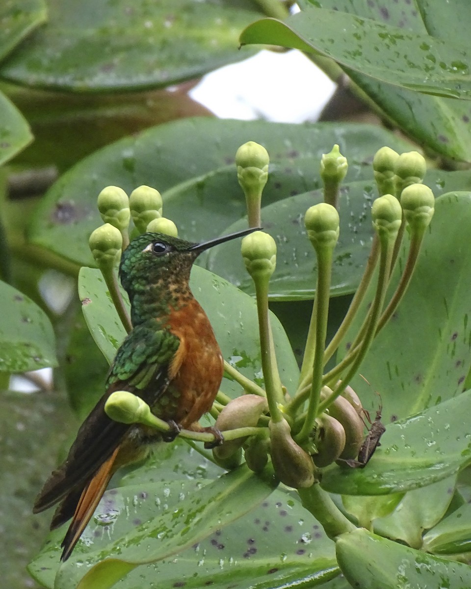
### Check whether the hummingbird near (143, 371) measures more than 6 cm from side to side. Return JSON.
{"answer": false}

### Work out how far the hummingbird near (143, 371) is from the camera's viewpoint. [cm] A rough figure will do. Return JSON.
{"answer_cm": 30}

